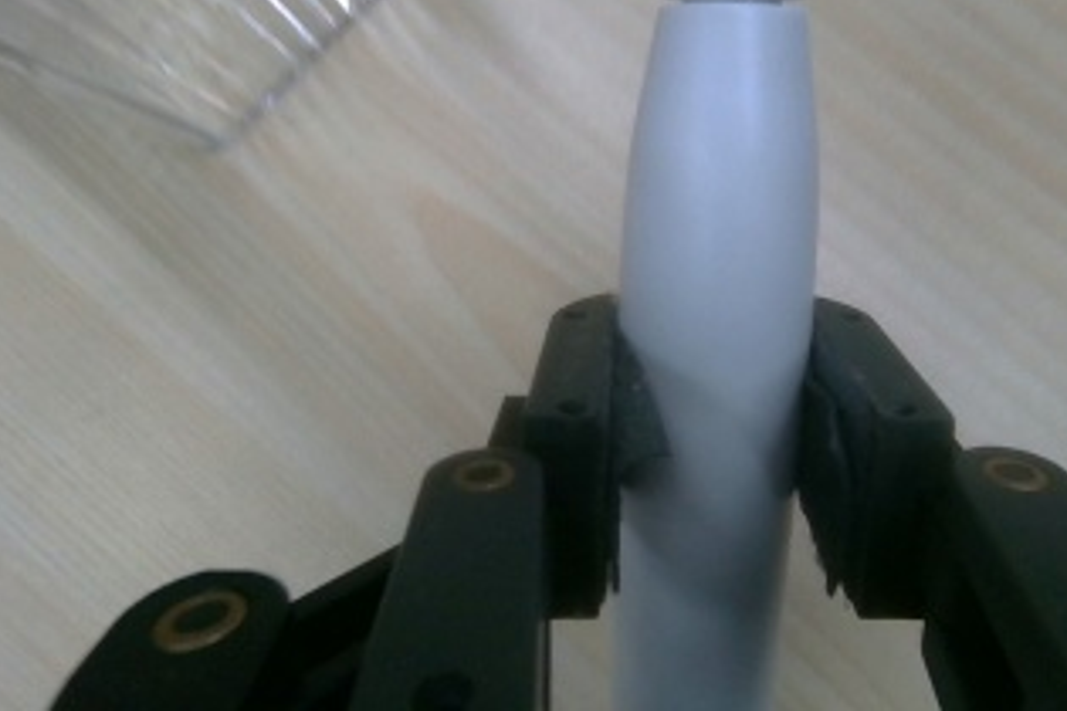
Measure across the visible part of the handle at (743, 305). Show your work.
Actual size ≈ 2.3 cm
Endpoints: (623, 300), (812, 309)
Size in the image = √((812 − 623)² + (309 − 300)²) = 189 px
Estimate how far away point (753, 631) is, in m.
0.096
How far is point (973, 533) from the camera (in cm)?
6.4
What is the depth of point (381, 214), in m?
0.168
